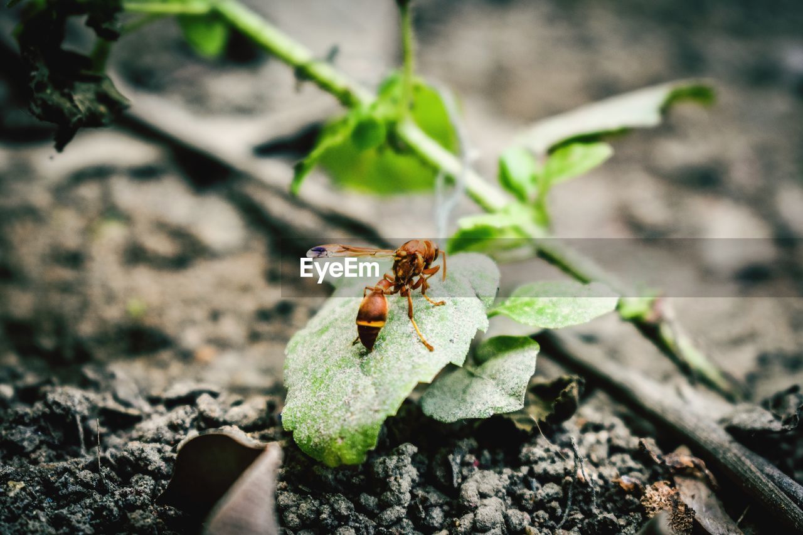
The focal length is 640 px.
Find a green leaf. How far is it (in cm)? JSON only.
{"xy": [384, 372], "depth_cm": 9.2}
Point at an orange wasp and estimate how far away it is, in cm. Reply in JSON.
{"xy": [390, 285], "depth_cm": 10.7}
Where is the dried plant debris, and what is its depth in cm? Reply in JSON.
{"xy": [209, 468], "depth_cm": 9.0}
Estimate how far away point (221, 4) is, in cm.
14.9
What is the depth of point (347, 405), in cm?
9.1
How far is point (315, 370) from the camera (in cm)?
9.8
